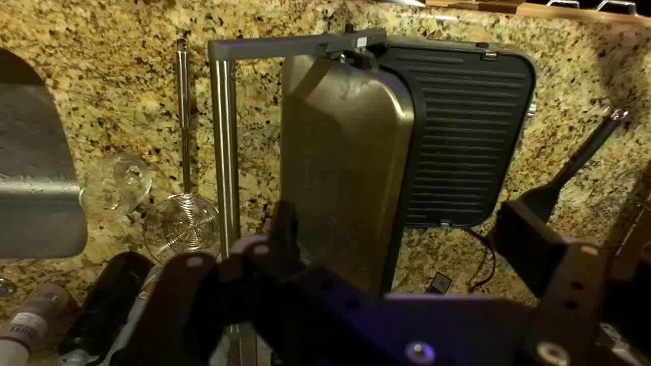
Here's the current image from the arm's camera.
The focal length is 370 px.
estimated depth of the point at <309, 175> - 17.5 in.
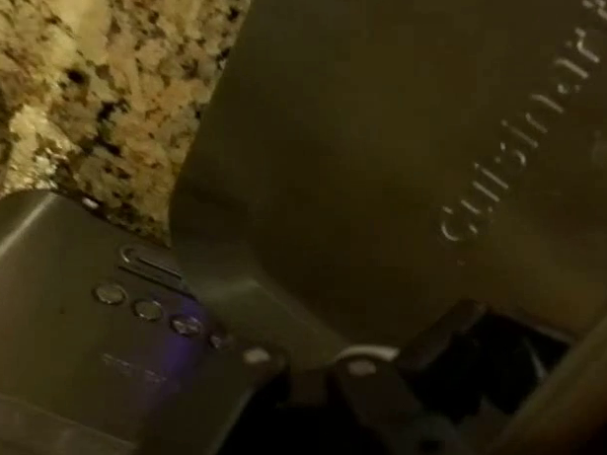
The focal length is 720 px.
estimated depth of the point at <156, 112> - 18.3 in.
